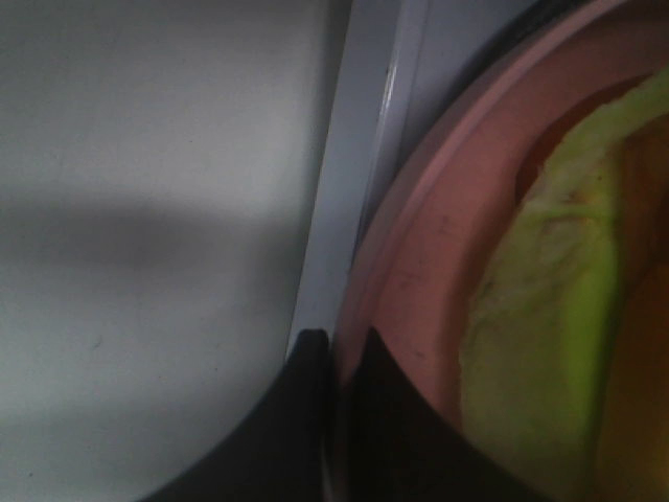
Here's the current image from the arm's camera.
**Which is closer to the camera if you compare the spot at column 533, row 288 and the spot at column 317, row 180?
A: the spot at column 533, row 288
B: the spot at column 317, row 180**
A

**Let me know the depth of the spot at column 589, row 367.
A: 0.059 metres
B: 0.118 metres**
B

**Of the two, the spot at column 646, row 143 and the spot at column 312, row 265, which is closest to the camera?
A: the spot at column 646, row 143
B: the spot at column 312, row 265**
A

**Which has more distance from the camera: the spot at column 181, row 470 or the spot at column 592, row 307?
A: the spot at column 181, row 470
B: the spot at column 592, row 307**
A

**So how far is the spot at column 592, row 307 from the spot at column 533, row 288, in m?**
0.013 metres

